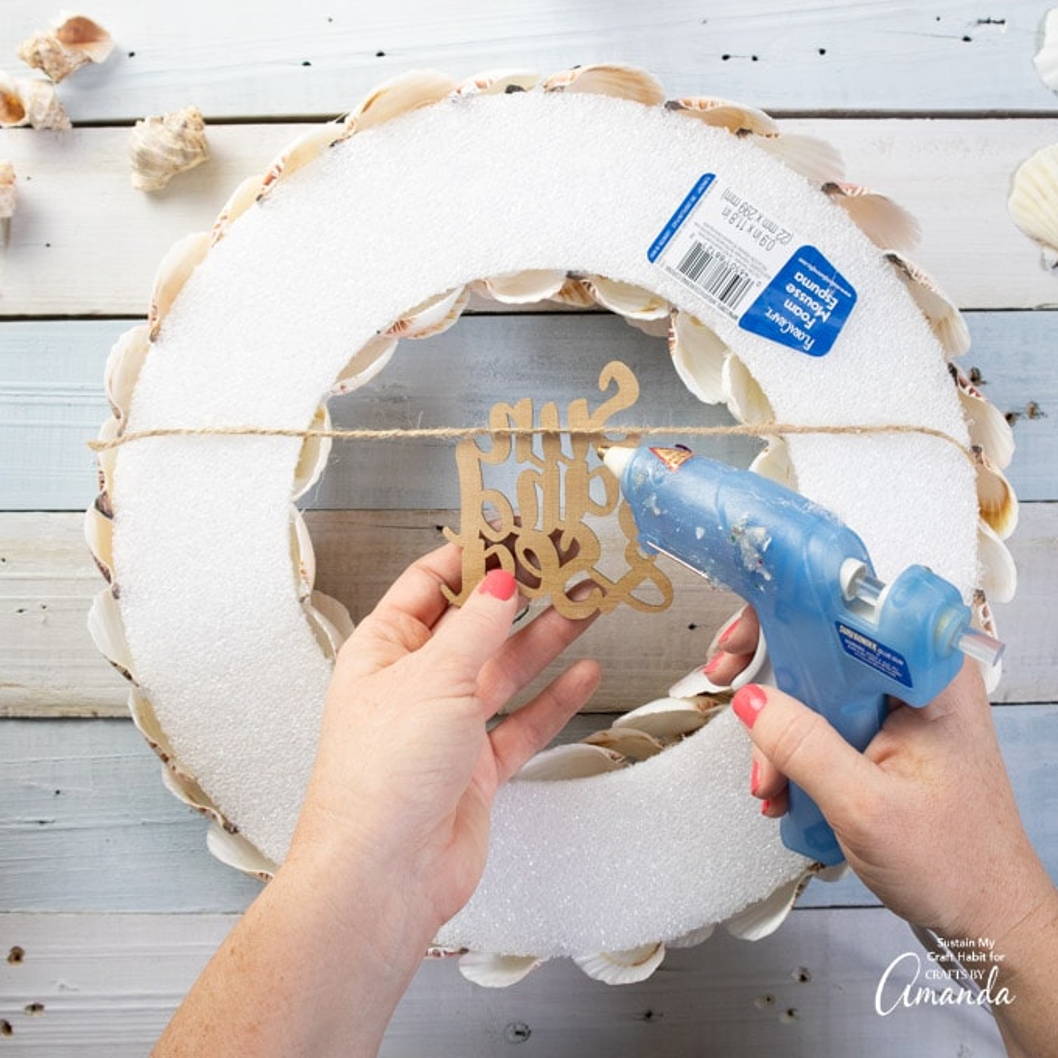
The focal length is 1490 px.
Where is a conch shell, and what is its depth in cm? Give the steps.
Pixel: (66, 45)
Edges: (21, 58), (109, 35)
Apparent size = √((109 − 21)² + (58 − 35)²) = 91 px
Actual size ≈ 3.7 cm
Distance = focal length × actual size ÷ apparent size = 1490 × 3.7 ÷ 91 = 60.6 cm
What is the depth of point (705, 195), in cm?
53.1
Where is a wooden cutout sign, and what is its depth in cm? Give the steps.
Pixel: (553, 507)
Edges: (528, 399), (571, 616)
Apparent size = √((571 − 528)² + (616 − 399)²) = 221 px
Actual size ≈ 7.5 cm
Distance = focal length × actual size ÷ apparent size = 1490 × 7.5 ÷ 221 = 50.6 cm
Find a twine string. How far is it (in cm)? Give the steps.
Pixel: (512, 430)
Edges: (89, 442), (960, 442)
Apparent size = 960 − 89 = 871 px
Actual size ≈ 30.6 cm
Distance = focal length × actual size ÷ apparent size = 1490 × 30.6 ÷ 871 = 52.3 cm
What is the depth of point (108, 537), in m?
0.54
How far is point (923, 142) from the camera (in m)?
0.62
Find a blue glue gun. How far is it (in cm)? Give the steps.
Pixel: (803, 598)
Edges: (654, 448), (909, 704)
Apparent size = √((909 − 654)² + (704 − 448)²) = 361 px
Actual size ≈ 11.0 cm
Distance = focal length × actual size ÷ apparent size = 1490 × 11.0 ÷ 361 = 45.4 cm
